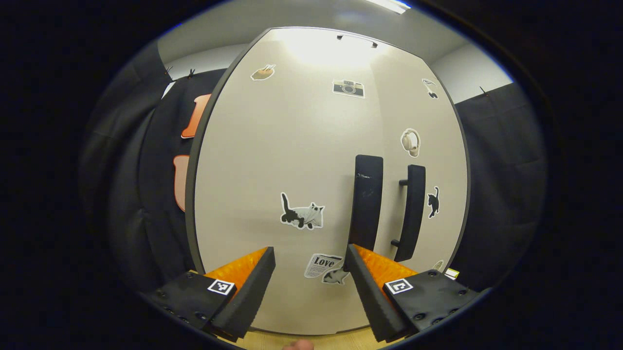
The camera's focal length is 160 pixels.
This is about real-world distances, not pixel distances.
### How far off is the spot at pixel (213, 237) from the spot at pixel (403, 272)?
About 22.6 cm

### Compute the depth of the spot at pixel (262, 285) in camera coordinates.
About 9.2 cm

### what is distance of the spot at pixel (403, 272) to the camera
About 7.7 cm

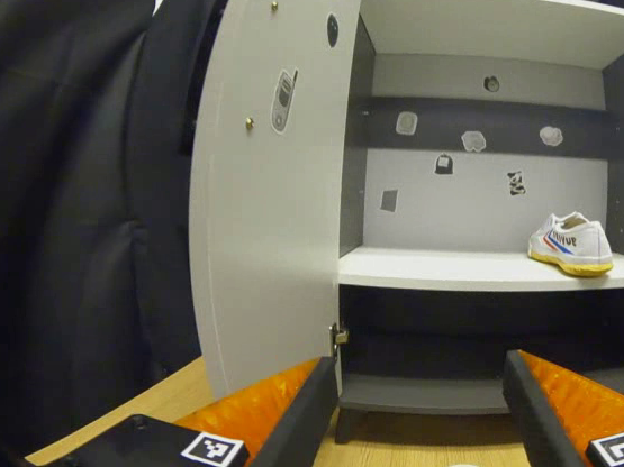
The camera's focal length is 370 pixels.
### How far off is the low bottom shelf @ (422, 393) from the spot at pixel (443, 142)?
About 52.7 cm

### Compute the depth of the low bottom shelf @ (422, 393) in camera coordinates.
About 43.6 cm

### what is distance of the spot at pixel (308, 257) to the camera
About 35.0 cm

